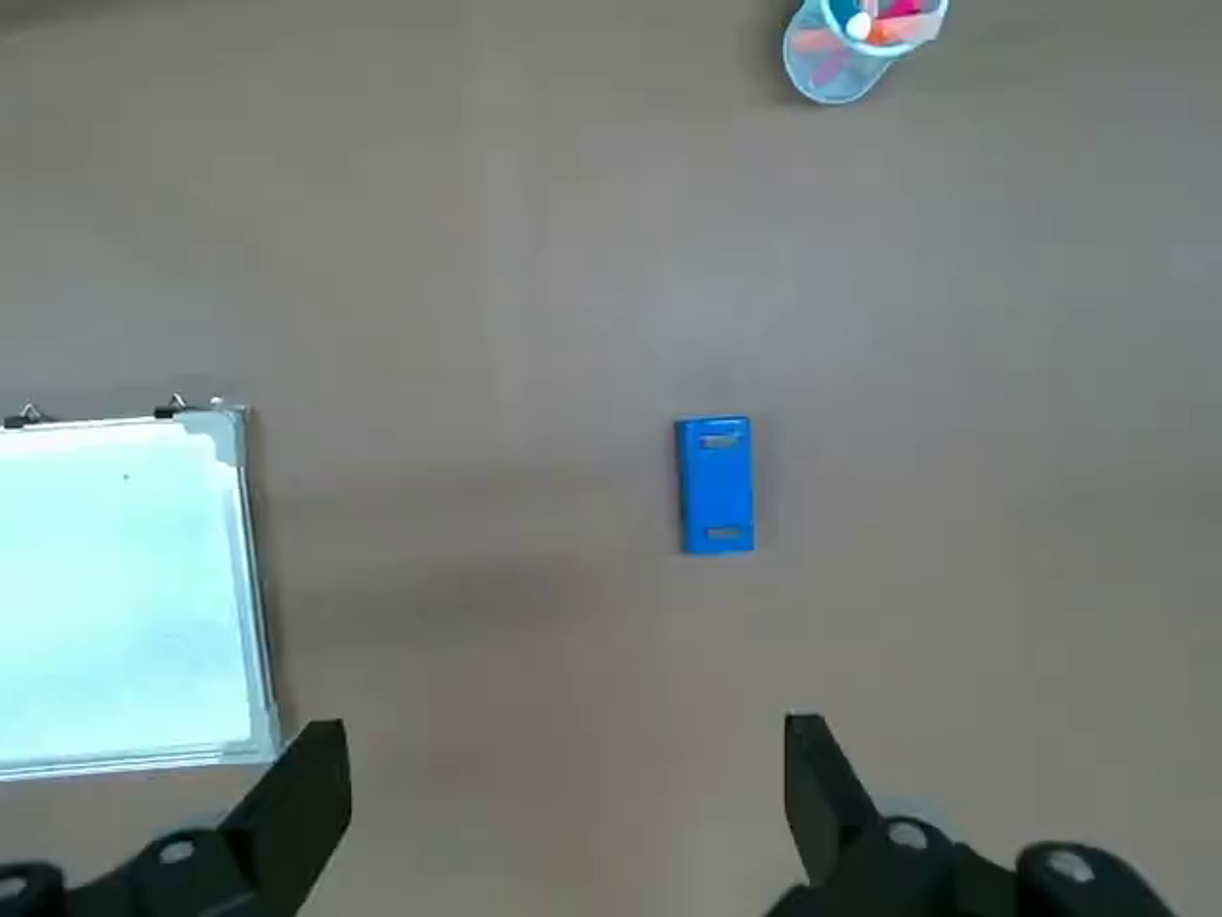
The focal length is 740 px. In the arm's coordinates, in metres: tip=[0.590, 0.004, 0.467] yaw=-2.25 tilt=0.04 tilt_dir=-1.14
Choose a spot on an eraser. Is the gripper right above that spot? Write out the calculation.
Eraser: pixel (715, 482)
Going straight down, the gripper lands at: (596, 482)
Offset right in the picture ~ 0.093 m
Offset up in the picture ~ 0.002 m
Picture right, in the arm's axes = (cos(yaw), sin(yaw)) = (cos(-2.25), sin(-2.25)) = (-0.628, -0.778)
Picture up, in the arm's axes = (-sin(yaw), cos(yaw)) = (0.778, -0.628)
Move = offset right * picture right + offset up * picture up = 0.093 * (-0.628, -0.778) + 0.002 * (0.778, -0.628) = (-0.057, -0.074) m
Goal = tip + move = (0.590, 0.004) + (-0.057, -0.074) = (0.533, -0.070) m
Length of the move = sqrt((-0.057)**2 + (-0.074)**2) = 0.093 m
Lined up (within 0.02 m)? 0.093 >= 0.02, so no
